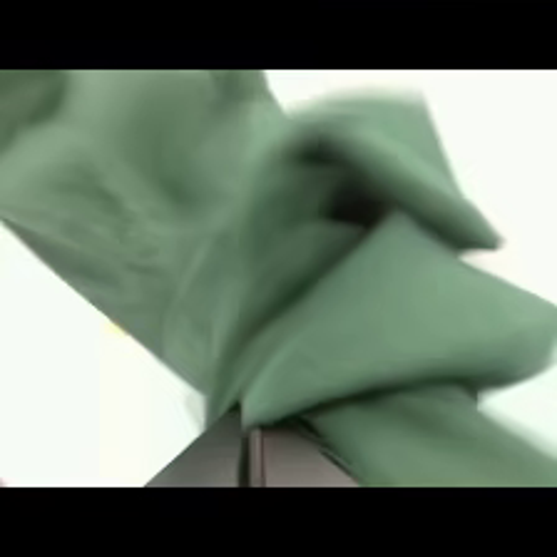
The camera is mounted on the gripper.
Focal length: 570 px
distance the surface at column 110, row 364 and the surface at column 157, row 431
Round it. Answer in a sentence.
In the real scene, the surface at column 110, row 364 and the surface at column 157, row 431 are separated by 9 centimeters, point to point.
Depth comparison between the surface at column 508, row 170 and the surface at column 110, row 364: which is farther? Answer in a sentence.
When the surface at column 508, row 170 and the surface at column 110, row 364 are compared by camera distance, the farther is the surface at column 110, row 364.
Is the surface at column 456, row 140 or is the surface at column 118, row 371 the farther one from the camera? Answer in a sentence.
Of the pair the surface at column 456, row 140 and the surface at column 118, row 371, the one farther out is the surface at column 118, row 371.
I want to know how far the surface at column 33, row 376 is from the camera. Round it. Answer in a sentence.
The image puts the surface at column 33, row 376 at a depth of 66 centimeters.
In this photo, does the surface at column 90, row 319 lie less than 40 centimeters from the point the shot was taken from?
no
